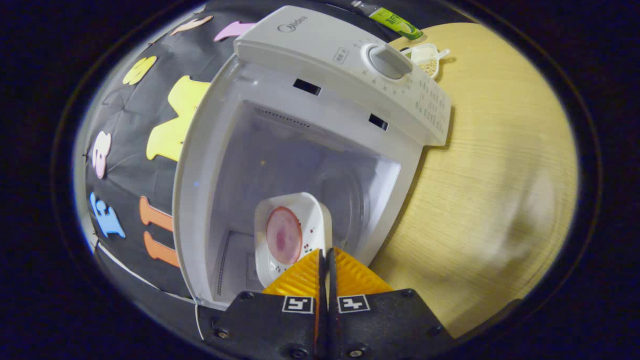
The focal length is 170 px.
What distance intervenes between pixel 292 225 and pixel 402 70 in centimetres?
21.1

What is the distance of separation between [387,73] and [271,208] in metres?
0.216

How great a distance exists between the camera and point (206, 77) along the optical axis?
379mm

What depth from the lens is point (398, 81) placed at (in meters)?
0.113

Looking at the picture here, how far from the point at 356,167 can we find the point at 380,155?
74mm

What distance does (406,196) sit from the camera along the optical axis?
0.210 m

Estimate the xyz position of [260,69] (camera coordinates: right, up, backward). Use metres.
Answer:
(-0.047, 0.100, -0.099)

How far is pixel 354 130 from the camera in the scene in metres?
0.149

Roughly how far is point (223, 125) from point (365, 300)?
154mm

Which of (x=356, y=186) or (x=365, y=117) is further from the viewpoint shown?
(x=356, y=186)

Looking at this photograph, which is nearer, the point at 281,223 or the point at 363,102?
the point at 363,102

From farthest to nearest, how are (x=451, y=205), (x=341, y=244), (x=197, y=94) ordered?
(x=197, y=94), (x=341, y=244), (x=451, y=205)

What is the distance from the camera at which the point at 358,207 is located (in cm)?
22.1

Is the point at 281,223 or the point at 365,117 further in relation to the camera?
the point at 281,223

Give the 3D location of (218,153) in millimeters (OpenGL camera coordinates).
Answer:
(-77, 23, -110)

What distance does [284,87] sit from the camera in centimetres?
11.4

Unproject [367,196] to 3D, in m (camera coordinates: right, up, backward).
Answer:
(0.062, -0.024, -0.215)

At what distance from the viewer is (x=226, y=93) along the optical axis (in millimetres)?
97

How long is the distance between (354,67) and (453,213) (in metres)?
0.191

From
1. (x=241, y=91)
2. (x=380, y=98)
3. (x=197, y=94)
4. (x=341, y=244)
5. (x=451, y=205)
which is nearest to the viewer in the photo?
(x=241, y=91)

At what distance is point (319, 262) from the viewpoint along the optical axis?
115mm

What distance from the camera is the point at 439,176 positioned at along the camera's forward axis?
0.566 ft

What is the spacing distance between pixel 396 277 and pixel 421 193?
13.4 cm
